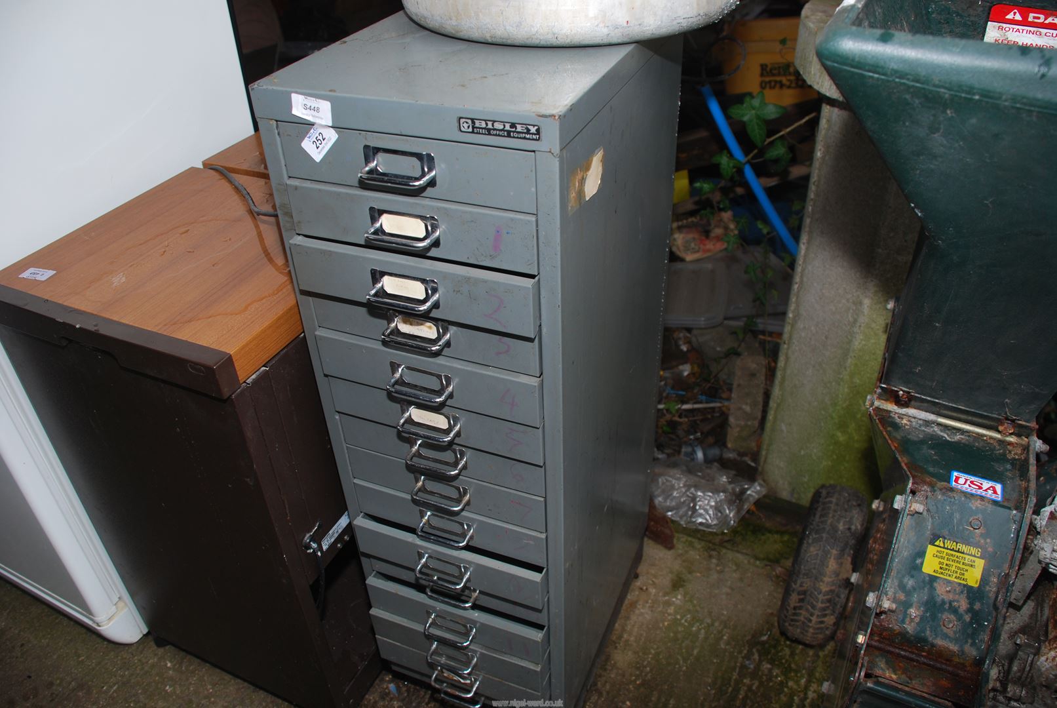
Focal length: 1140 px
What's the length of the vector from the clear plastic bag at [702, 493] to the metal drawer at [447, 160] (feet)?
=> Around 2.8 feet, point to point.
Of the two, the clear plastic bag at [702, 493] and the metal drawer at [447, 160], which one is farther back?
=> The clear plastic bag is the farther one.
